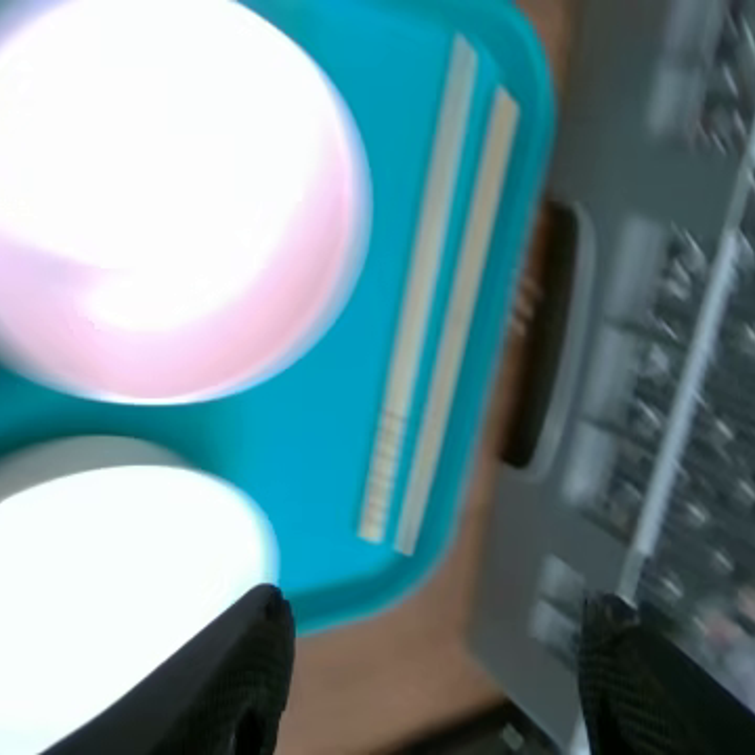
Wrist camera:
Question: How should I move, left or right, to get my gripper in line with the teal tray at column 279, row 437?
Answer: left

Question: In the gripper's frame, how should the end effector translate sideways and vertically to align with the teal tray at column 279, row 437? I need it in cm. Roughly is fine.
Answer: 7 to the left, then 8 down

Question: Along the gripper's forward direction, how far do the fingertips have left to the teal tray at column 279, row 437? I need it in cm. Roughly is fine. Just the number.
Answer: 19

